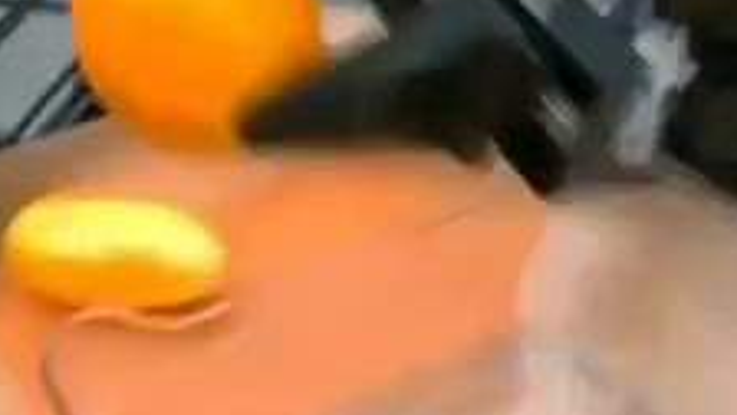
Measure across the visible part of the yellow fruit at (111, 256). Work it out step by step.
True span: about 11.0 cm
Endpoints: (0, 246), (226, 268)
Span in the image = sqrt((226 - 0)^2 + (268 - 246)^2) = 227 px
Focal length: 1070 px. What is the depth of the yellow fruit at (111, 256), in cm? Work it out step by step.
Distance from the camera = focal length * true span / span in the image = 1070 * 11.0 / 227 = 51.9 cm
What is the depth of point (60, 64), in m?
2.421
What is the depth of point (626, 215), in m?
0.560
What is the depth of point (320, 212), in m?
0.562
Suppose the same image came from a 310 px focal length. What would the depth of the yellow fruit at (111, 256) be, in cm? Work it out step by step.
Distance from the camera = focal length * true span / span in the image = 310 * 11.0 / 227 = 15.0 cm
